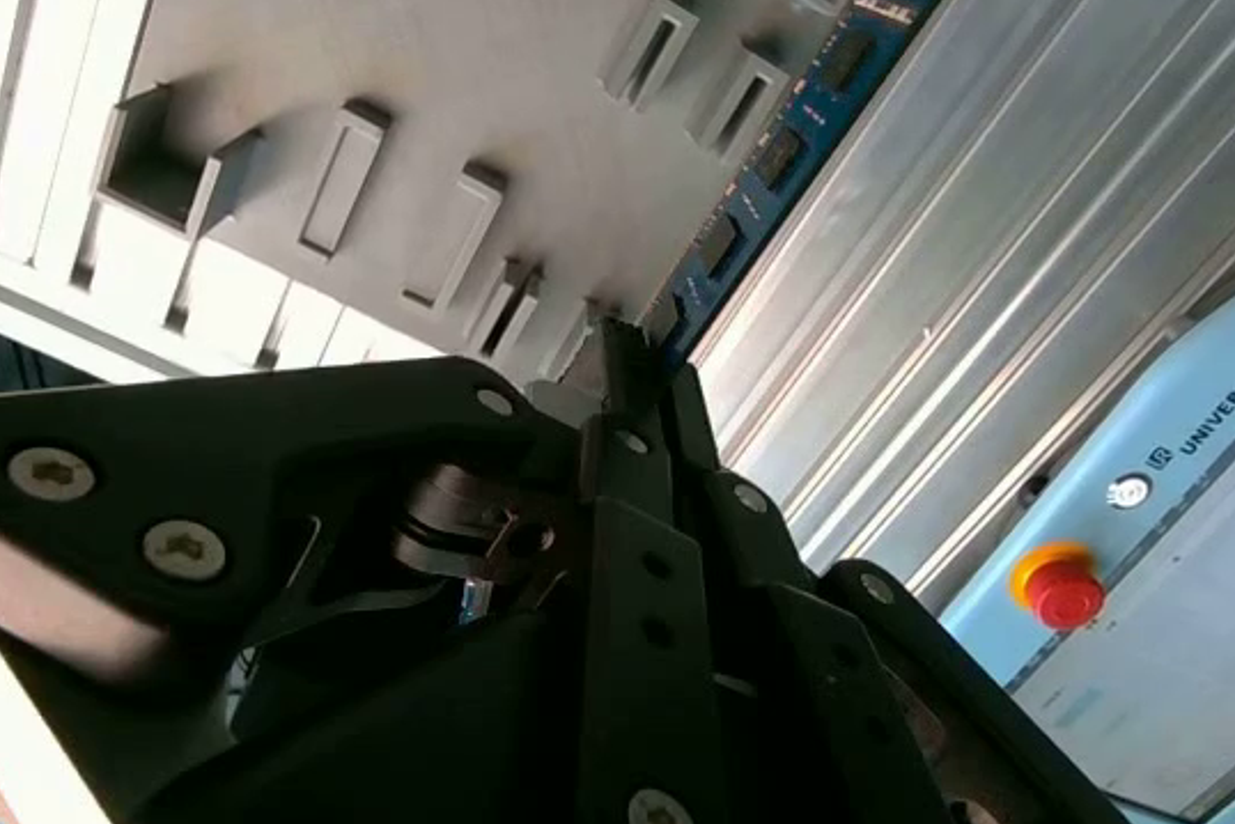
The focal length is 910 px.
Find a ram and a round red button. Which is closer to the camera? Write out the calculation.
Ram: at (793, 138), depth ~ 14.2 cm
Round red button: at (1057, 588), depth ~ 37.4 cm
Depths: 14.2 < 37.4
Closer to the camera: ram
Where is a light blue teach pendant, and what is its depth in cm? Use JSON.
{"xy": [1217, 600], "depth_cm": 41.1}
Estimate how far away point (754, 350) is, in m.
0.378
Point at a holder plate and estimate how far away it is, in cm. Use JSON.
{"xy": [508, 47], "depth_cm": 31.5}
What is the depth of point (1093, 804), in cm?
10.0
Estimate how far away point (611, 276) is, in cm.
35.8
